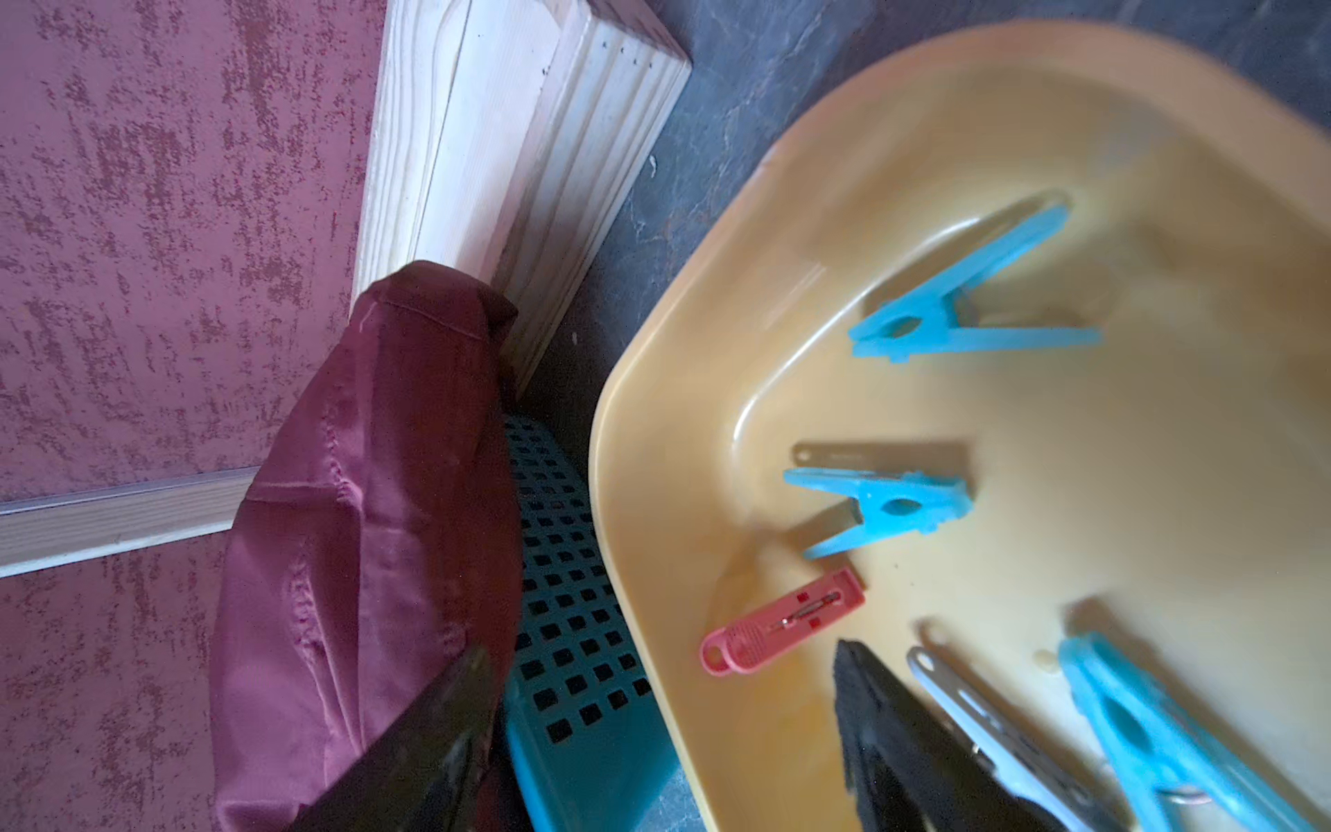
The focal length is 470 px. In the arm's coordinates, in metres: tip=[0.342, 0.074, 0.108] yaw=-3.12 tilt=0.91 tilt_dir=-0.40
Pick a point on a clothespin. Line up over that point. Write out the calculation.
Clothespin: pixel (912, 327)
Spot straight below the gripper: (872, 546)
Gap right in the picture ~ 0.008 m
Gap up in the picture ~ 0.067 m
Picture right, in the arm's axes = (cos(yaw), sin(yaw)) = (cos(-3.12), sin(-3.12)) = (-1.000, -0.022)
Picture up, in the arm's axes = (-sin(yaw), cos(yaw)) = (0.022, -1.000)
Move = gap right * picture right + gap up * picture up = 0.008 * (-1.000, -0.022) + 0.067 * (0.022, -1.000) = (-0.007, -0.067) m
Target = tip + move = (0.342, 0.074) + (-0.007, -0.067) = (0.335, 0.007) m
Length of the move = sqrt((-0.007)**2 + (-0.067)**2) = 0.067 m
Lined up to begin with (within 0.02 m)? 0.067 >= 0.02, so no
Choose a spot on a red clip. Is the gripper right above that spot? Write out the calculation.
Red clip: pixel (769, 631)
Spot straight below the gripper: (872, 546)
Gap right in the picture ~ -0.010 m
Gap up in the picture ~ -0.017 m
Picture right, in the arm's axes = (cos(yaw), sin(yaw)) = (cos(-3.12), sin(-3.12)) = (-1.000, -0.022)
Picture up, in the arm's axes = (-sin(yaw), cos(yaw)) = (0.022, -1.000)
Move = gap right * picture right + gap up * picture up = -0.010 * (-1.000, -0.022) + (-0.017) * (0.022, -1.000) = (0.010, 0.017) m
Target = tip + move = (0.342, 0.074) + (0.010, 0.017) = (0.352, 0.091) m
Length of the move = sqrt(0.010**2 + 0.017**2) = 0.01972 m
Lined up (within 0.02 m)? 0.01972 < 0.02, so yes
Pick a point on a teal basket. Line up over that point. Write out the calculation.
Teal basket: pixel (584, 729)
Spot straight below the gripper: (872, 546)
Gap right in the picture ~ -0.062 m
Gap up in the picture ~ -0.063 m
Picture right, in the arm's axes = (cos(yaw), sin(yaw)) = (cos(-3.12), sin(-3.12)) = (-1.000, -0.022)
Picture up, in the arm's axes = (-sin(yaw), cos(yaw)) = (0.022, -1.000)
Move = gap right * picture right + gap up * picture up = -0.062 * (-1.000, -0.022) + (-0.063) * (0.022, -1.000) = (0.061, 0.064) m
Target = tip + move = (0.342, 0.074) + (0.061, 0.064) = (0.403, 0.138) m
Length of the move = sqrt(0.061**2 + 0.064**2) = 0.088 m
Lined up to begin with (within 0.02 m)? 0.088 >= 0.02, so no
